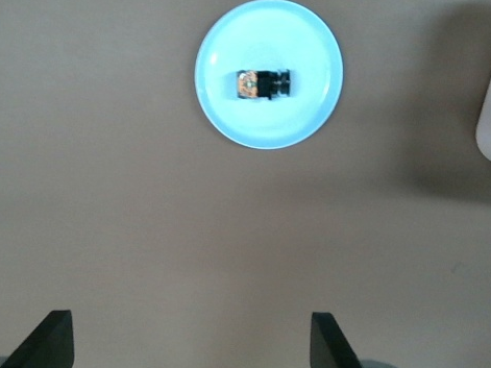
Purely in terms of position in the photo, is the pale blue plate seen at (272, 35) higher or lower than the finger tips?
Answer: The pale blue plate seen at (272, 35) is higher in the photo.
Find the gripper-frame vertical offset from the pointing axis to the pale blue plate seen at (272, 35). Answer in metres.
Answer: You'd move 0.216m up.
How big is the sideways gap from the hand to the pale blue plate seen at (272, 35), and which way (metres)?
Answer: Maybe 0.080m to the right.
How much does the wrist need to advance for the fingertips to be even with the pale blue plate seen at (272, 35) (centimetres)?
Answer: 37.0cm or so.
